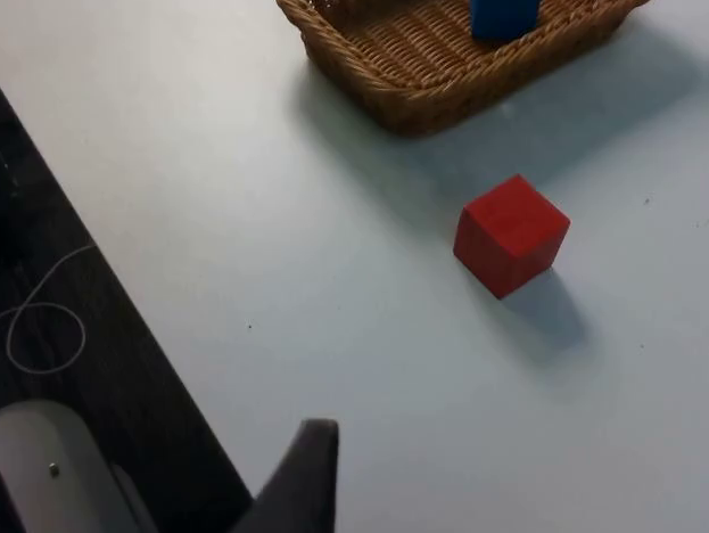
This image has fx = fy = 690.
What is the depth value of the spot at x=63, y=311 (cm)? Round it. About 131 centimeters
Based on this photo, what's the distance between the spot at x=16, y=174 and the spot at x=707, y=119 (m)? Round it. About 1.37 meters
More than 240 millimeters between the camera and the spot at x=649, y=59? Yes
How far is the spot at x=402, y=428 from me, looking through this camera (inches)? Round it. About 16 inches
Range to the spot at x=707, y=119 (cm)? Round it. About 56 centimeters
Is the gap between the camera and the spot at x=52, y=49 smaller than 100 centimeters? Yes
